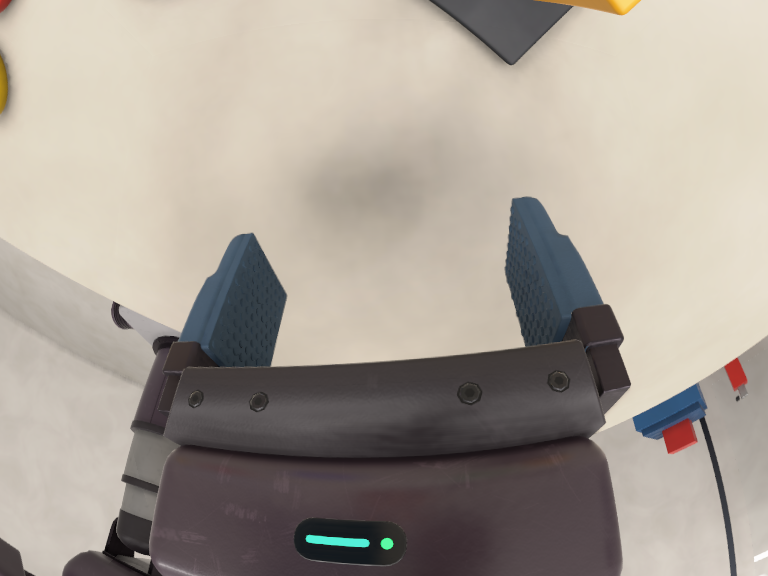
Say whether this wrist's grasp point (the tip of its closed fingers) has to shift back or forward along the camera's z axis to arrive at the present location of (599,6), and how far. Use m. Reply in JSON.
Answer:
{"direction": "back", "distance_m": 0.085}

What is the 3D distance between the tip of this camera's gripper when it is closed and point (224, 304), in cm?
6.2

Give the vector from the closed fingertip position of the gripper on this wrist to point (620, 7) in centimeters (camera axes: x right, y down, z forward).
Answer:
(4.7, -4.2, -9.1)

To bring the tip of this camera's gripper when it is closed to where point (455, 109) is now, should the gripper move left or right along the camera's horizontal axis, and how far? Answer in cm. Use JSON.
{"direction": "right", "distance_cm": 3.3}

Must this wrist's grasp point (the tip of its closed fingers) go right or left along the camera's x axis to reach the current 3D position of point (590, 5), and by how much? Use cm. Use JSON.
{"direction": "right", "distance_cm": 4.6}

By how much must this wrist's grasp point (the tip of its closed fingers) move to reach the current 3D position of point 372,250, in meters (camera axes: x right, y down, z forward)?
(-0.007, -0.009, 0.081)

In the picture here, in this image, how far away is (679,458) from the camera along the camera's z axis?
6.528 feet

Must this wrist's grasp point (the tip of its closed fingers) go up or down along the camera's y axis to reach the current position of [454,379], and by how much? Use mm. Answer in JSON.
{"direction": "down", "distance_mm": 32}

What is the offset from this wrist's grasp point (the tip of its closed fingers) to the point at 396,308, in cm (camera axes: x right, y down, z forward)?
(0.9, 2.9, 12.4)

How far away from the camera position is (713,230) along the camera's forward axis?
0.181m

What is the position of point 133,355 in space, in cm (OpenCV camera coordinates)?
(-183.5, 49.5, 201.4)

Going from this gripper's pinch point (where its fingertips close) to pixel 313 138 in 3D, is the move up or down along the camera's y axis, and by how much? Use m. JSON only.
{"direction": "up", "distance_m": 0.060}

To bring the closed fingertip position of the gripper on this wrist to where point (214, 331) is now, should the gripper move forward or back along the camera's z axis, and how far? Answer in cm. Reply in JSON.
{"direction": "back", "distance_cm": 3.7}

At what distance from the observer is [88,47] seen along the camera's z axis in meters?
0.099

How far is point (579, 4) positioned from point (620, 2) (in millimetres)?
18

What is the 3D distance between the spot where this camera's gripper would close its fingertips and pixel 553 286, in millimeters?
67

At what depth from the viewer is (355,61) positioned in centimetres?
12.7

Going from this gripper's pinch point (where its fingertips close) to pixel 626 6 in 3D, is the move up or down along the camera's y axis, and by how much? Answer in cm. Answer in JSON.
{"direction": "up", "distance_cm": 4.2}
